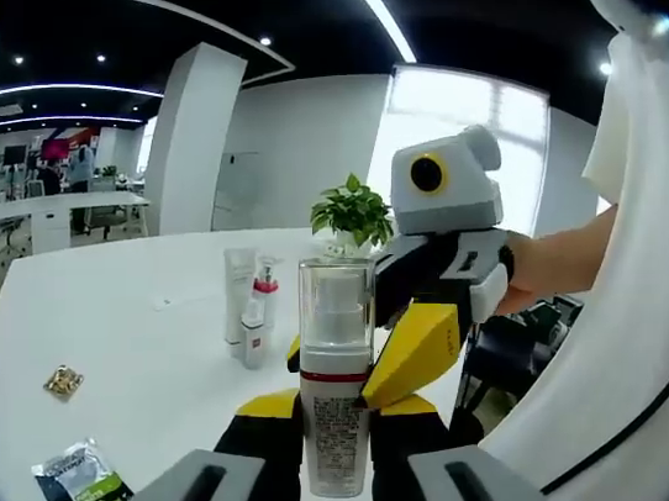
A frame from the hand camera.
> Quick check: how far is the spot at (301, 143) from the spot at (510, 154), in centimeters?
Roughly 230.4 centimeters
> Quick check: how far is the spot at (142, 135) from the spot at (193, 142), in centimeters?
Roughly 415.8 centimeters
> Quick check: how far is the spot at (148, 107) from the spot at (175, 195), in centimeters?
Roughly 393.1 centimeters
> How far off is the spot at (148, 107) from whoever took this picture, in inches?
Roughly 157.7 inches
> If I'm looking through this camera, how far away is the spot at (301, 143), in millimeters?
Roughly 2920 millimeters
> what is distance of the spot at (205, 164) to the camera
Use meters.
Roughly 2.506 meters
